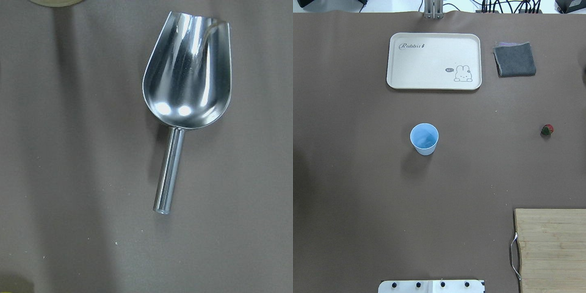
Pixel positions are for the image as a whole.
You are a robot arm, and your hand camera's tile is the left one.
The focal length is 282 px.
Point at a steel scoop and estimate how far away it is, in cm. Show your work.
Location: (189, 79)
Opposite edges: (152, 112), (224, 112)
Apparent size = 224 − 152 = 72 px
Physical size ≈ 7.7 cm
Distance = focal length × physical size / apparent size = 282 × 7.7 / 72 = 30.2 cm
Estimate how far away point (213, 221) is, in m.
0.350
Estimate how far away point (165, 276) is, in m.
0.357
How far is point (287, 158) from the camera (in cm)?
34.1
